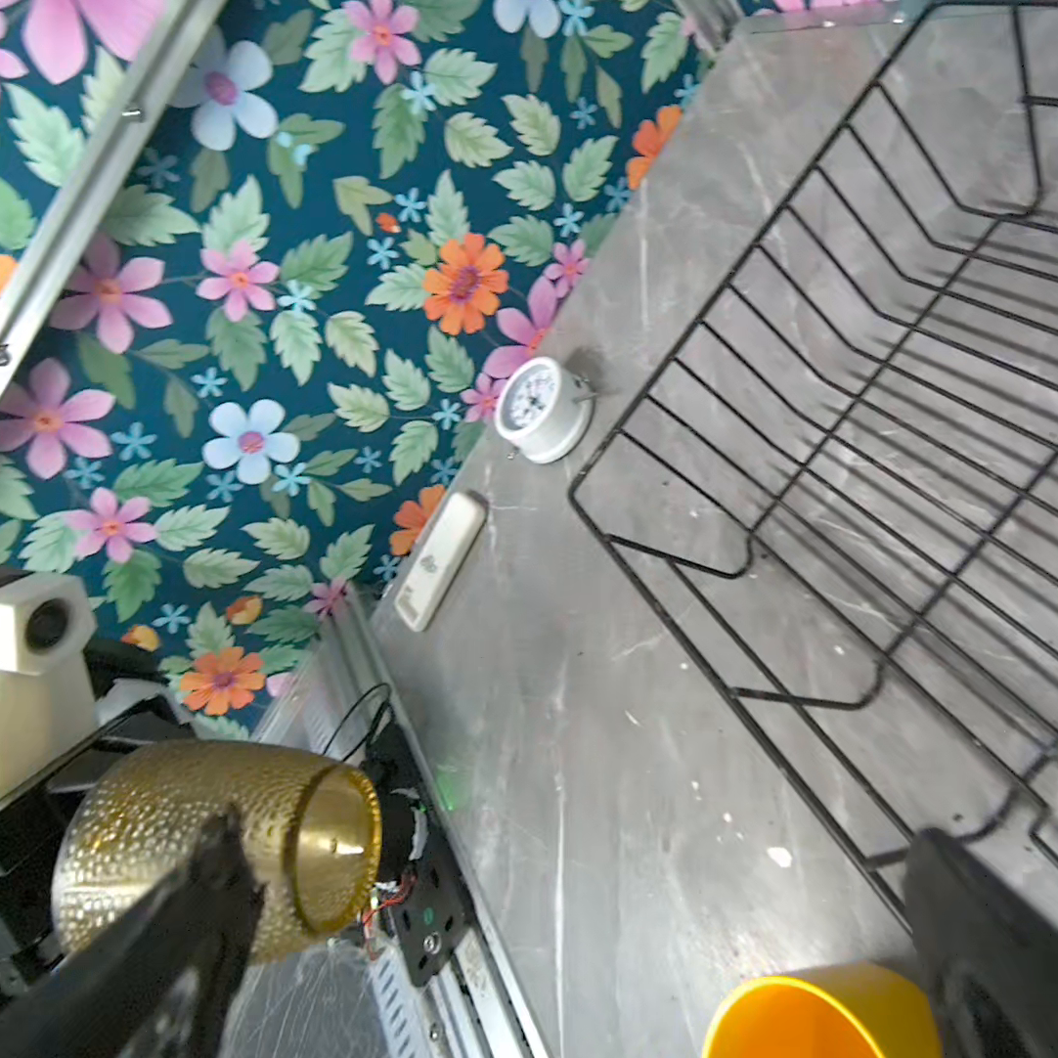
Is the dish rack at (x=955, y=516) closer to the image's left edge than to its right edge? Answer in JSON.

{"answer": "no"}

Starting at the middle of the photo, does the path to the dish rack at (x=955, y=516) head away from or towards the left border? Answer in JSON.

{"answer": "away from"}

